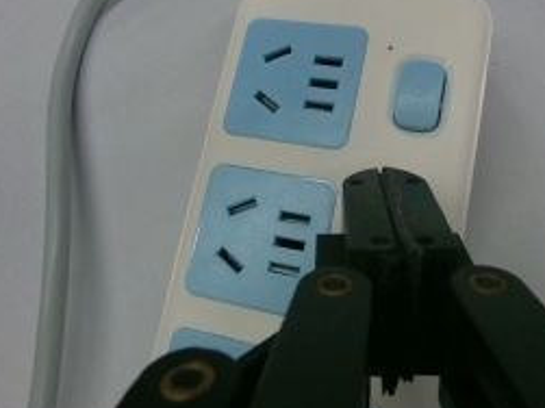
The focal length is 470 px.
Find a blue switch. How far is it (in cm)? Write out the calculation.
Position in the image: (420, 96)
Endpoints: (413, 131), (425, 59)
Span in the image = √((425 - 413)² + (131 - 59)²) = 73 px
Physical span ≈ 1.9 cm
Depth = focal length · physical span / span in the image = 470 · 1.9 / 73 = 12.2 cm
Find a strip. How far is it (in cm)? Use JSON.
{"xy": [361, 14], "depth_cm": 12.5}
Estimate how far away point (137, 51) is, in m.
0.170
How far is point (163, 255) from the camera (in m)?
0.152
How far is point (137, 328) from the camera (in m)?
0.148
